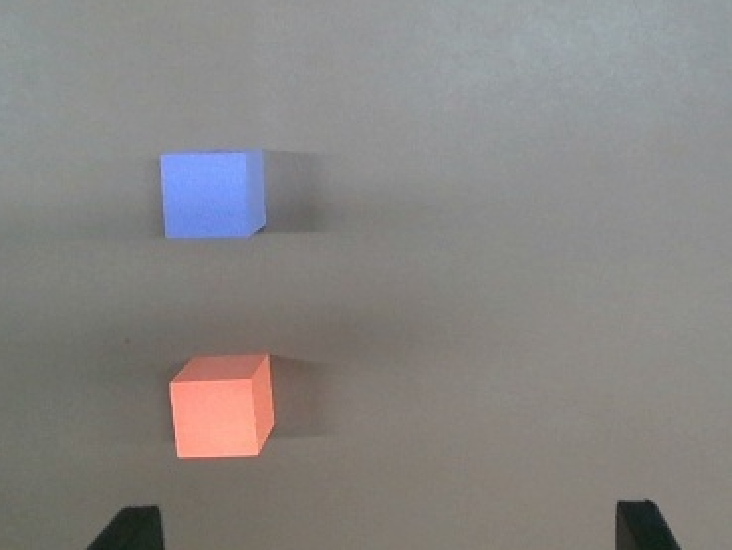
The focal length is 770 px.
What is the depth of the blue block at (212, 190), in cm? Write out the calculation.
Real span ≈ 6.0 cm
Edge pixels: (211, 151), (214, 236)
Apparent span = √((214 − 211)² + (236 − 151)²) = 85 px
Depth = focal length × real span ÷ apparent span = 770 × 6.0 ÷ 85 = 54.4 cm
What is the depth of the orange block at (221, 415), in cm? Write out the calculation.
Real span ≈ 7.7 cm
Edge pixels: (220, 356), (223, 455)
Apparent span = √((223 − 220)² + (455 − 356)²) = 99 px
Depth = focal length × real span ÷ apparent span = 770 × 7.7 ÷ 99 = 59.9 cm
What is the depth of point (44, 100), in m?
0.587
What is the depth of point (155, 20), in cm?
57.6
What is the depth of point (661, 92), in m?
0.585
